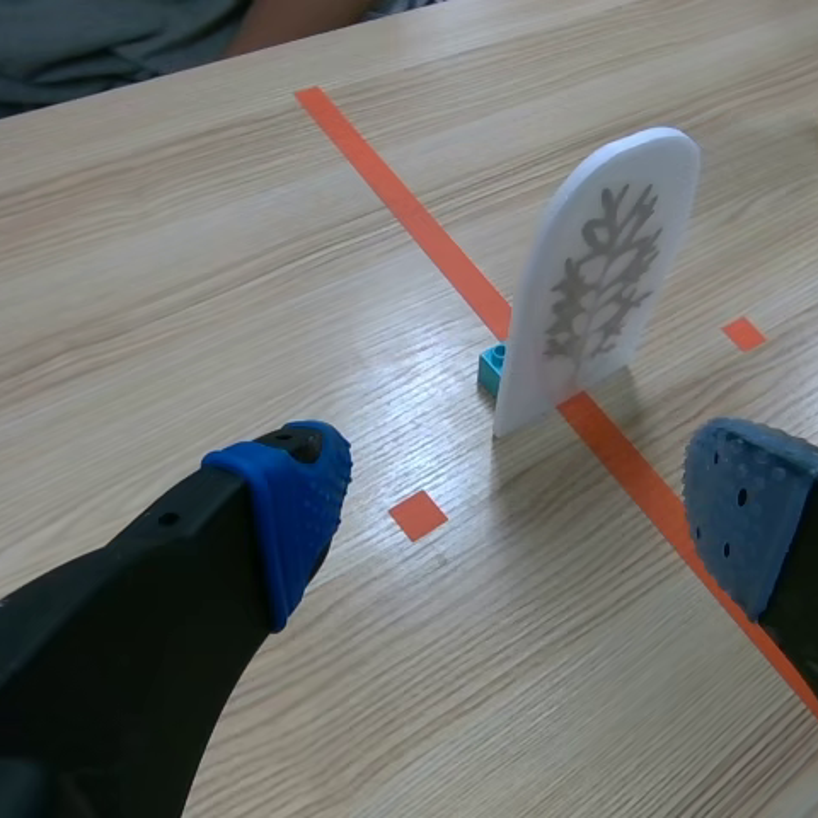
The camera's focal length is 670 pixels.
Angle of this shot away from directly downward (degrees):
31°
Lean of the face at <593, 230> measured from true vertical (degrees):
3°
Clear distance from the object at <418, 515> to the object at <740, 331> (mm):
190 mm
